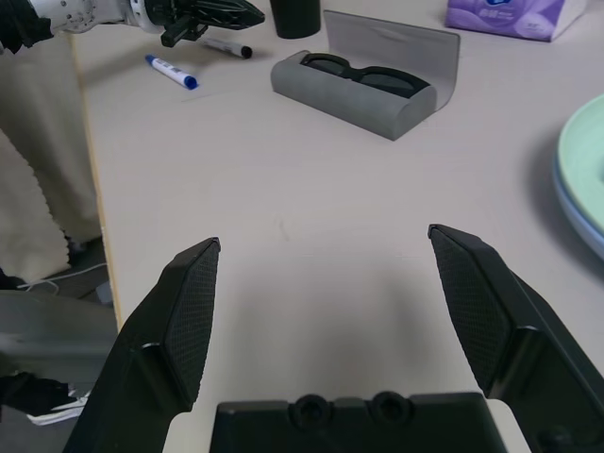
Query: Note to self: check how much farther the point at 333,264 is from the camera than the point at 328,340. Answer in mm. Roughly is fine. Tell me briefly.
Result: Around 33 millimetres, I think.
Query: Note to self: check how much farther the point at 41,287 is from the camera than the point at 252,47. Answer in mm. Roughly is fine. Tell me briefly.
Result: Around 761 millimetres, I think.
Query: Note to self: check how much farther the point at 37,117 is from the camera than the point at 313,185. Answer in mm. Roughly is fine. Tell me briefly.
Result: Around 870 millimetres, I think.
Query: From this vantage point, how far off is the point at 231,257, in mm? Roughly is fine. Answer in a sentence.
Result: The depth is 235 millimetres.
Query: The point at 328,340 and the point at 333,264: distance, in mm? Roughly is fine. Tell me briefly.
Result: About 48 millimetres, straight-line.
Query: The point at 37,117 is how far from the point at 41,287, in mm? Roughly is fine. Tell me briefly.
Result: Around 557 millimetres, point to point.
Query: Give an estimate of the distance between the point at 231,257 and the point at 252,47. Answer in mm. Roughly is fine. Answer in a sentence.
Result: It's about 352 millimetres.
